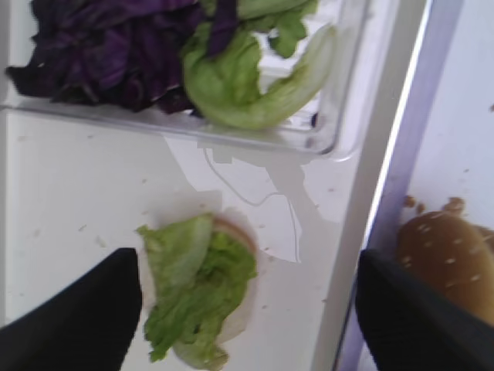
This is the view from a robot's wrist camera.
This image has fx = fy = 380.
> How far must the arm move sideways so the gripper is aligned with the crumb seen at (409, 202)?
About 10.8 centimeters right, I think.
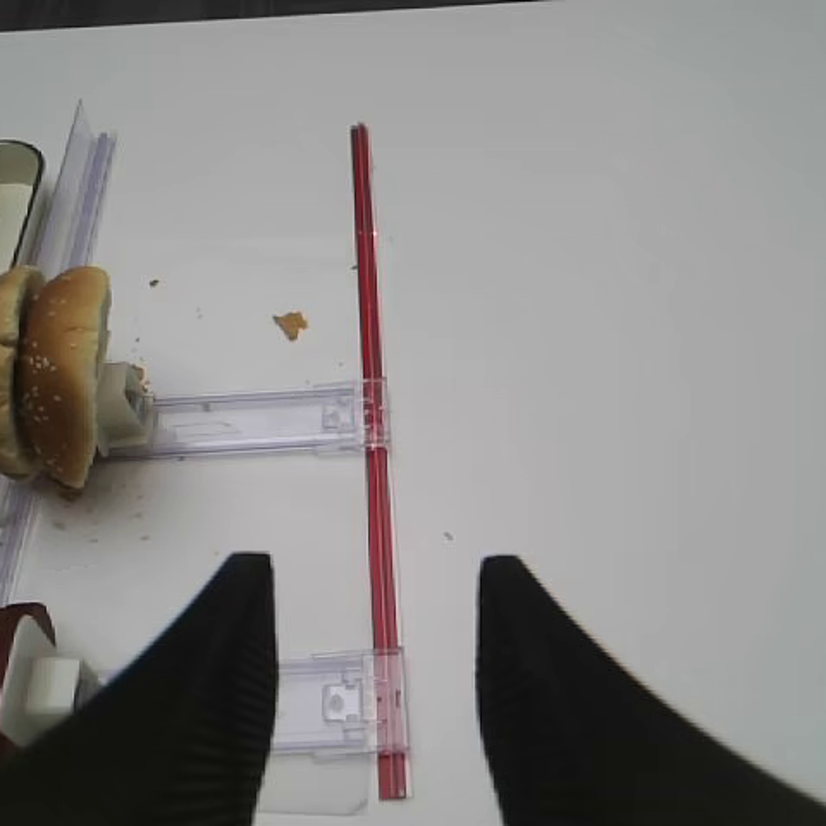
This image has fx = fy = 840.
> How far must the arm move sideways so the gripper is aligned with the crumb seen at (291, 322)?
About 4.4 centimeters left, I think.
